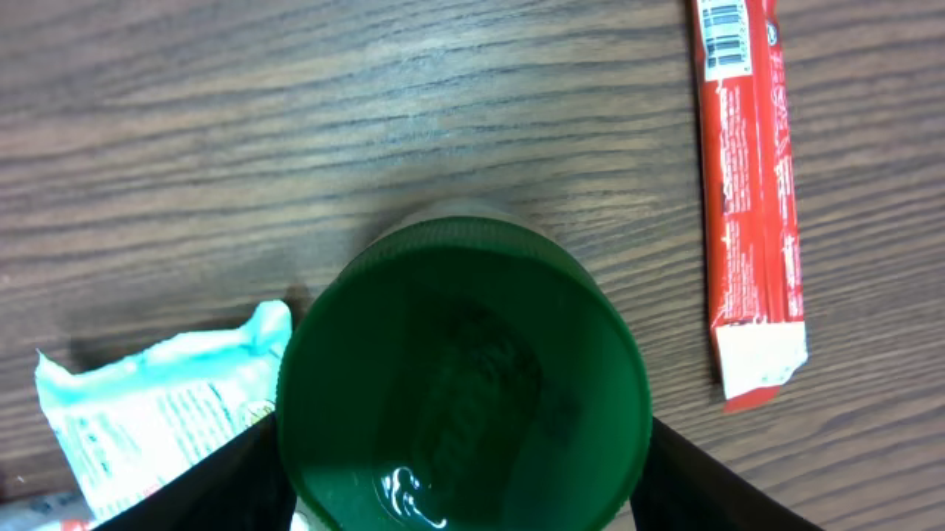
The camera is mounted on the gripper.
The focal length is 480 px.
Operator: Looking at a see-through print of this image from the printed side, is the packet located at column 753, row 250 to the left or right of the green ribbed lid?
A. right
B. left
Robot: A.
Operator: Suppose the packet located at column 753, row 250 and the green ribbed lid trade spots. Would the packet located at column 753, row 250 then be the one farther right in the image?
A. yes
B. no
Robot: B.
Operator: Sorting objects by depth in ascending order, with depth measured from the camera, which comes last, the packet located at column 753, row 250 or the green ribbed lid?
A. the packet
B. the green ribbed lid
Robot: A.
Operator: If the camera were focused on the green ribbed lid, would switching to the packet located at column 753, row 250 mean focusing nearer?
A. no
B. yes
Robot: A.
